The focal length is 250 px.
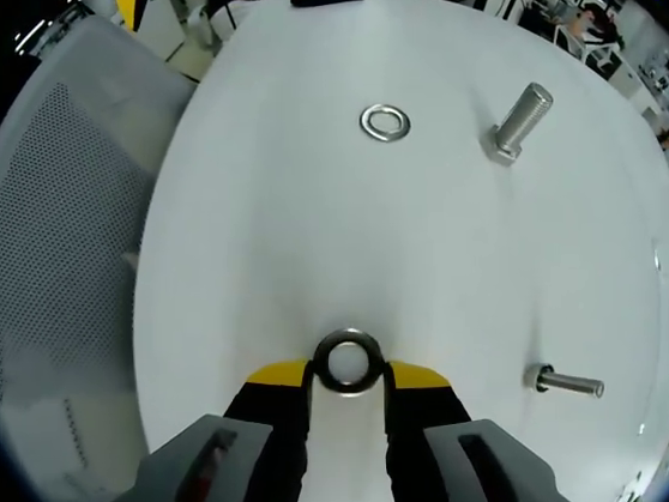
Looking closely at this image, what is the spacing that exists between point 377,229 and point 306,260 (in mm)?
42

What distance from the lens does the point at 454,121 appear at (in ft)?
0.523

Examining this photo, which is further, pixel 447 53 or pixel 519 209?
pixel 447 53

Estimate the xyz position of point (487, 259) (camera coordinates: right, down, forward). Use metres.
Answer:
(0.091, 0.005, 0.132)

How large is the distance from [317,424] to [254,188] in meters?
0.141

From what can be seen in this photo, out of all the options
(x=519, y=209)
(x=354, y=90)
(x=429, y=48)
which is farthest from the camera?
(x=429, y=48)

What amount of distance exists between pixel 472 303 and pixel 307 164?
5.05 inches

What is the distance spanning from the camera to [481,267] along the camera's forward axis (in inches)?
5.16

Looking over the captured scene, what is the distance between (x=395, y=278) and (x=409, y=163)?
74 millimetres

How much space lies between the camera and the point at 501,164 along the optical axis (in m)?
0.149

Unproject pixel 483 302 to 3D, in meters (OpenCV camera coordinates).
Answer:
(0.085, 0.029, 0.126)

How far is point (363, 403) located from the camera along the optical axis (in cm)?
11.5

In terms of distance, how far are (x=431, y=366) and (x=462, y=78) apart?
0.240m

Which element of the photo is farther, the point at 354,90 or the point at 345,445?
the point at 354,90

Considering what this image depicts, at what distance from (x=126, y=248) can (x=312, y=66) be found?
21.4cm

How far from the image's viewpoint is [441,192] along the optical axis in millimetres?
144

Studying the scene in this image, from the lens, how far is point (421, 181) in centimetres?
14.6

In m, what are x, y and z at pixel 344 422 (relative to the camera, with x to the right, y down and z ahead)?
(0.005, 0.090, 0.112)

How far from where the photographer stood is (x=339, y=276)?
0.133 meters

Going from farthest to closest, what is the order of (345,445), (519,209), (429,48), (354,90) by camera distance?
(429,48) > (354,90) > (519,209) > (345,445)

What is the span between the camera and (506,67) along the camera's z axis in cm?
18.7

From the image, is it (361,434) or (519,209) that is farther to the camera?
(519,209)

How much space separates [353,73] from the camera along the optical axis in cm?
17.5
